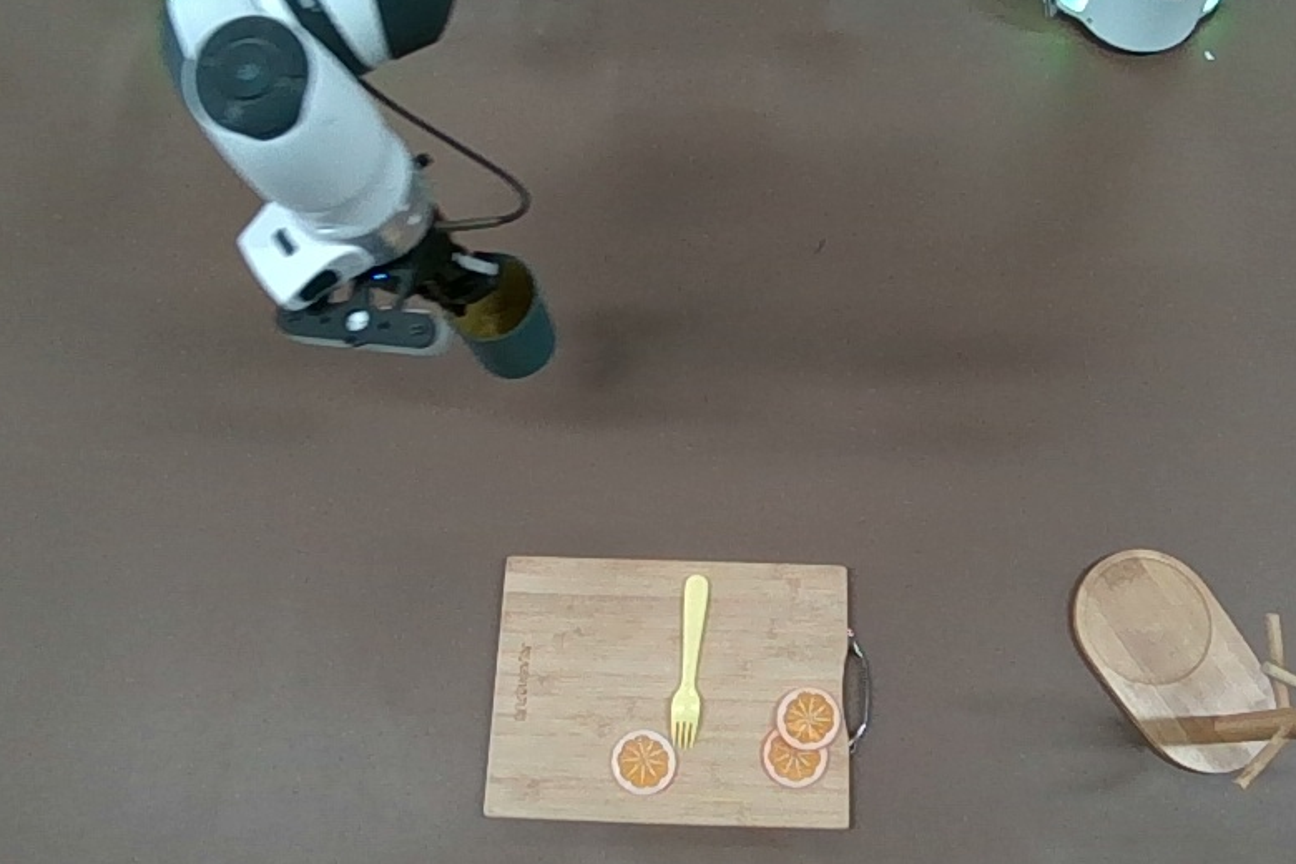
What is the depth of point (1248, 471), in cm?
110.0
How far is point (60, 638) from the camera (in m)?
1.06
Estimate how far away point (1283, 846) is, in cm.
97.7
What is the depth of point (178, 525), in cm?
110.0
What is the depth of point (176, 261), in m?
1.21
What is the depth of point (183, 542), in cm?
109.4
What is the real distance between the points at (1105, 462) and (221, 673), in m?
0.89
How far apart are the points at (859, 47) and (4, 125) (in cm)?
99.2
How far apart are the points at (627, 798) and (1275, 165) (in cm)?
97.3
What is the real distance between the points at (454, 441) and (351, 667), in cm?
24.1
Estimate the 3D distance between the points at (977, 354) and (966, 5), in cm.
45.5
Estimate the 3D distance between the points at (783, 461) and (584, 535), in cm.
21.4
